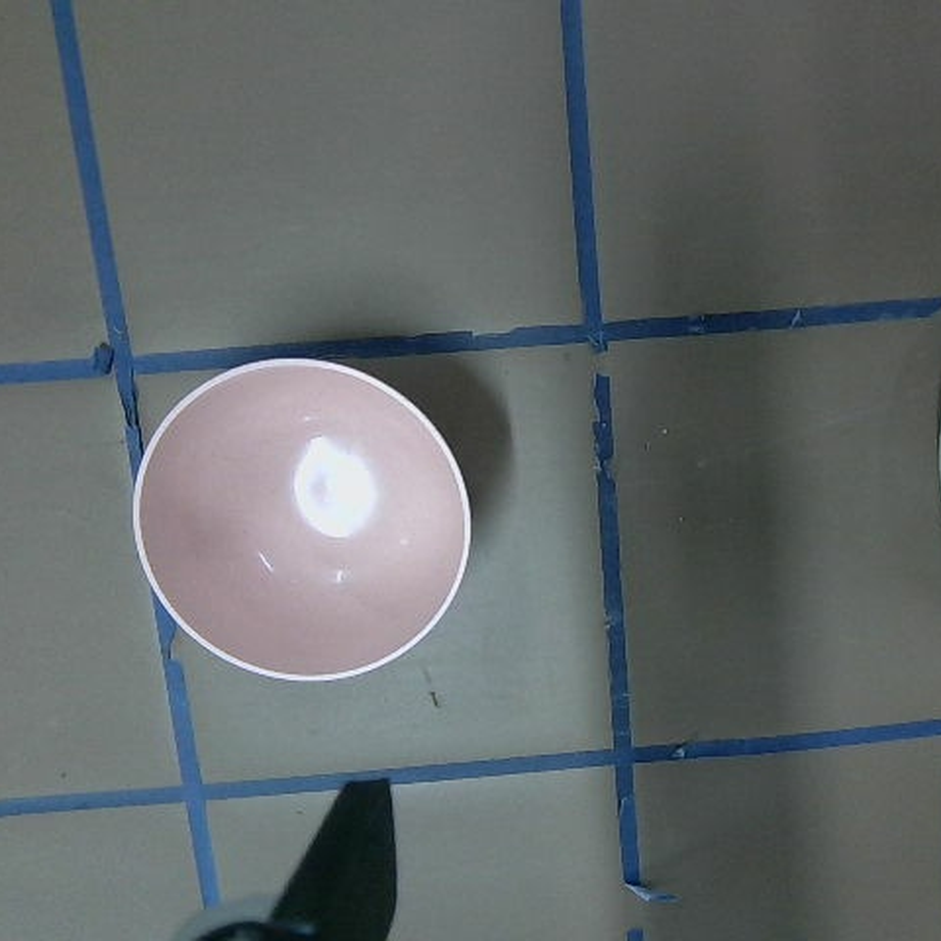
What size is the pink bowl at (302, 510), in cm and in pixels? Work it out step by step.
Actual size ~ 14.7 cm
Opposite edges: (134, 519), (469, 519)
Apparent size = 469 - 134 = 335 px
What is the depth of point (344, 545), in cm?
46.7
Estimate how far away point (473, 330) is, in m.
0.460
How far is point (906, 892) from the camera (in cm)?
53.4
